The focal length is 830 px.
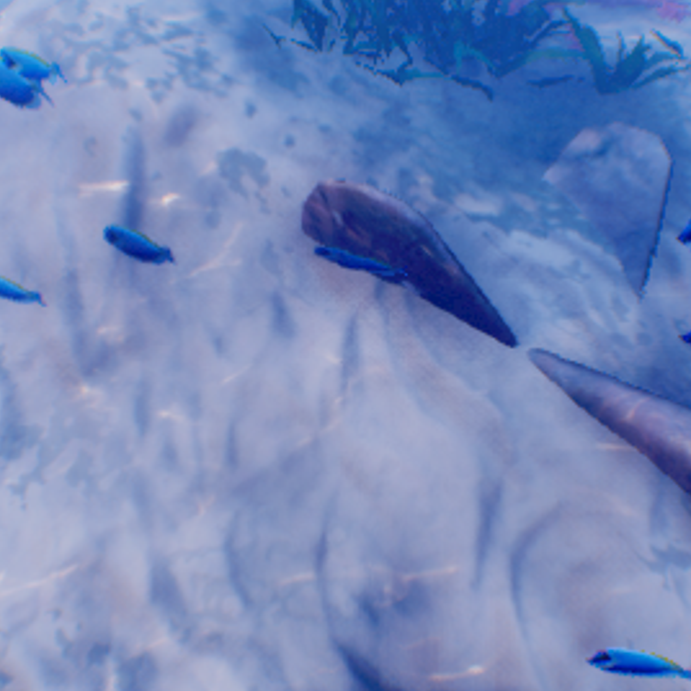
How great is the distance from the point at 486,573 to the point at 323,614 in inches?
42.9

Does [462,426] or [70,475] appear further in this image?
[70,475]

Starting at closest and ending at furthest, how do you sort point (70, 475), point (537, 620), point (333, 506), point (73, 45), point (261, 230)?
1. point (537, 620)
2. point (333, 506)
3. point (70, 475)
4. point (261, 230)
5. point (73, 45)

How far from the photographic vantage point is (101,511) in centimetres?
602

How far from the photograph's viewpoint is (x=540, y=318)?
626 cm

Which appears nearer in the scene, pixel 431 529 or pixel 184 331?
pixel 431 529

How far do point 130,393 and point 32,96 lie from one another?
235 centimetres

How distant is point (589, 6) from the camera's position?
10.0 metres

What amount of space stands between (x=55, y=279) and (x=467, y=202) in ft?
11.4

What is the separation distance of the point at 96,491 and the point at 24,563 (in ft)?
2.28

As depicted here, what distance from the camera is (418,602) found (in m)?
5.29

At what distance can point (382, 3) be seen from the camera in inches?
330

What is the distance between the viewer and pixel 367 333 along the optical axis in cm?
620

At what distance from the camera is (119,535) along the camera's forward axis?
19.3ft

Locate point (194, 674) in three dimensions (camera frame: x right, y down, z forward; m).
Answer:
(-0.94, 2.09, 5.24)

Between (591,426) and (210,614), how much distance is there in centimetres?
294

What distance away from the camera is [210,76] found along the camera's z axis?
7.41 meters

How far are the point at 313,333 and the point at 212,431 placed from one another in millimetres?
1041

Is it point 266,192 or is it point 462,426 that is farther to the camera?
point 266,192

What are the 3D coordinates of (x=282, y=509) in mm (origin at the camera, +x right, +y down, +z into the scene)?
(-423, 1131, 5676)

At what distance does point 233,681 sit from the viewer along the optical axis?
516cm

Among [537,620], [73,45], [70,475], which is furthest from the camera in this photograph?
[73,45]

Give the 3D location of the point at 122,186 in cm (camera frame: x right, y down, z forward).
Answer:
(-185, -132, 701)
